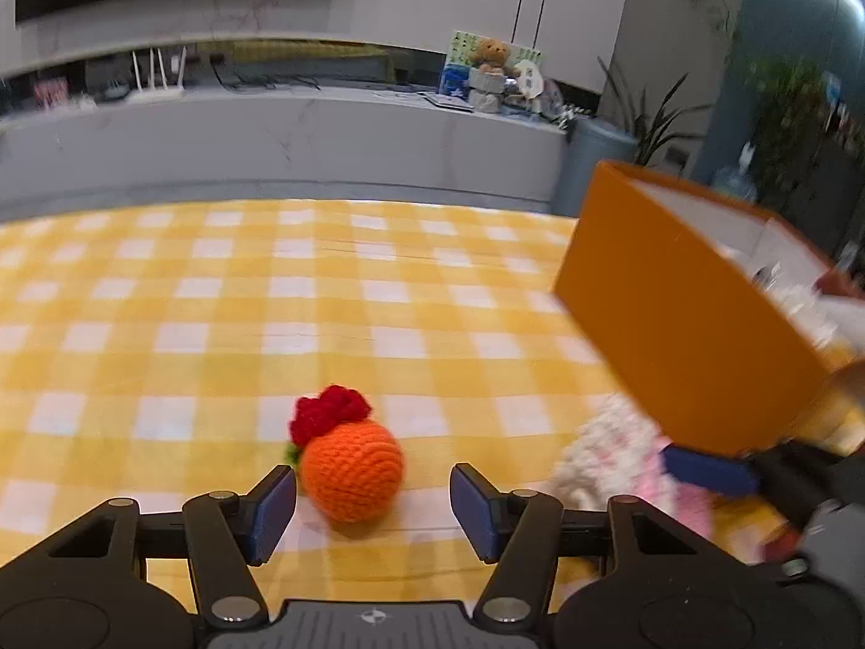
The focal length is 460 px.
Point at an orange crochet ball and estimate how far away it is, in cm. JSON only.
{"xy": [351, 469], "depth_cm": 16.5}
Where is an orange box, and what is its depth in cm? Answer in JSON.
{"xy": [695, 340], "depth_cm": 22.0}
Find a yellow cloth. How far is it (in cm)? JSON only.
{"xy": [60, 366], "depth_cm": 22.6}
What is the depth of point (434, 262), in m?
0.353
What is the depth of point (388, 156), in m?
1.459
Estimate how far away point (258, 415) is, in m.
0.224
